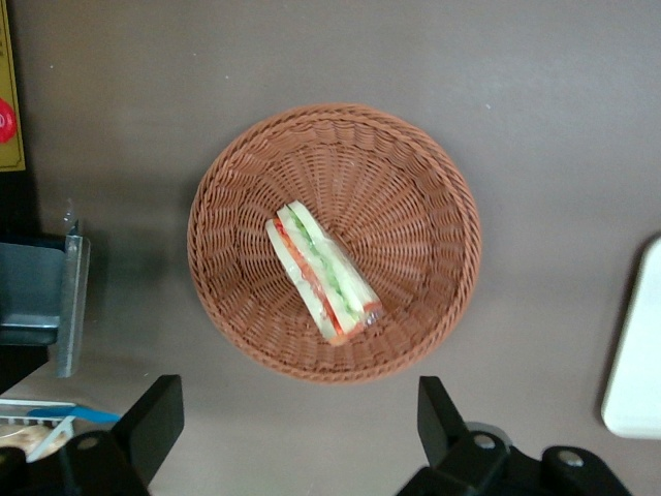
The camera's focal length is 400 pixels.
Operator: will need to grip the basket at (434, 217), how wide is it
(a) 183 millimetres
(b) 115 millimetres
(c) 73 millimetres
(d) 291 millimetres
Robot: d
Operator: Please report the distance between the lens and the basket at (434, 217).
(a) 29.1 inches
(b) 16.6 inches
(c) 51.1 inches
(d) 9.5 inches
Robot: b
